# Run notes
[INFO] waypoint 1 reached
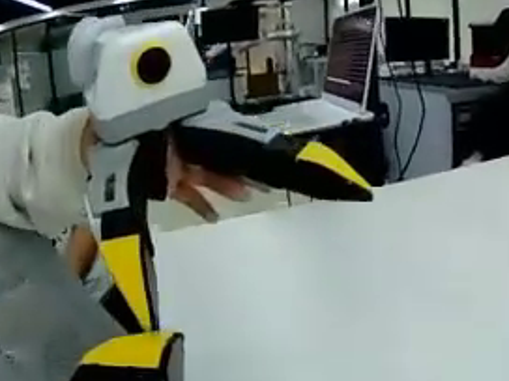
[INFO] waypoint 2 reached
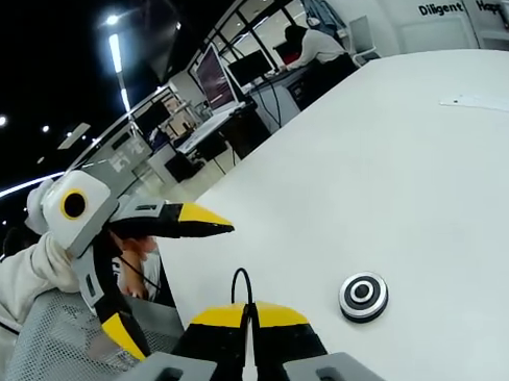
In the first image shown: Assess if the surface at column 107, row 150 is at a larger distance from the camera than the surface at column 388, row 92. No
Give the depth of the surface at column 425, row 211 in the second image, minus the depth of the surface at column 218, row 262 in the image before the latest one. -36.9 centimetres
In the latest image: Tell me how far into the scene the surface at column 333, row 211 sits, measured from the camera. Around 27.1 centimetres
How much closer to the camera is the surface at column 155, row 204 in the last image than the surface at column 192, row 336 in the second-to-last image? 21.1 centimetres
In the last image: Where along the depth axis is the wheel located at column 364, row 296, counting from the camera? Around 14.5 centimetres
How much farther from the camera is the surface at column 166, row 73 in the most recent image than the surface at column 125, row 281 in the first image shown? 61.1 centimetres
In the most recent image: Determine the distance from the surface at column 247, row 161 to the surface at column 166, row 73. Around 58.4 centimetres
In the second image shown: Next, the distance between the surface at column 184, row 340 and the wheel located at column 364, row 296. Around 14.2 centimetres
